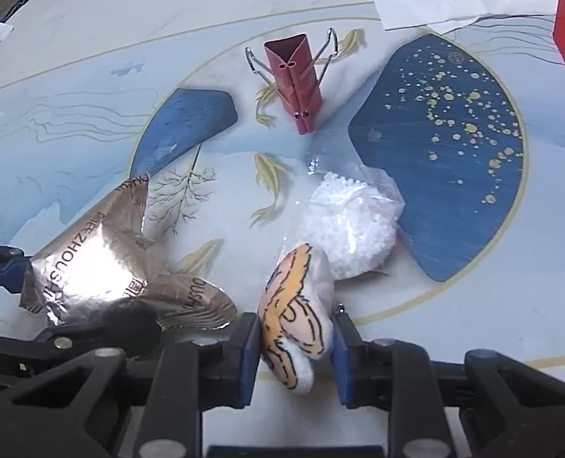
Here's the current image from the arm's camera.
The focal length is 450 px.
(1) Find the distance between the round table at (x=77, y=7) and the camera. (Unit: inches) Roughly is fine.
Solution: The round table at (x=77, y=7) is at a depth of 19in.
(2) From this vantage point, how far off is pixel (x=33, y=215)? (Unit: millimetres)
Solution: In this image, the depth of pixel (x=33, y=215) is roughly 289mm.
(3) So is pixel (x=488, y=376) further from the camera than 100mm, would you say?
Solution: no
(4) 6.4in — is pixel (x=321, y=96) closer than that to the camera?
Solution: no
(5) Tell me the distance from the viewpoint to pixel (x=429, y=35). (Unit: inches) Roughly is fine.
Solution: Relative to the camera, pixel (x=429, y=35) sits at a depth of 11in.
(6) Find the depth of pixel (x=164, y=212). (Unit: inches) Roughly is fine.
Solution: Pixel (x=164, y=212) has a depth from the camera of 10in.
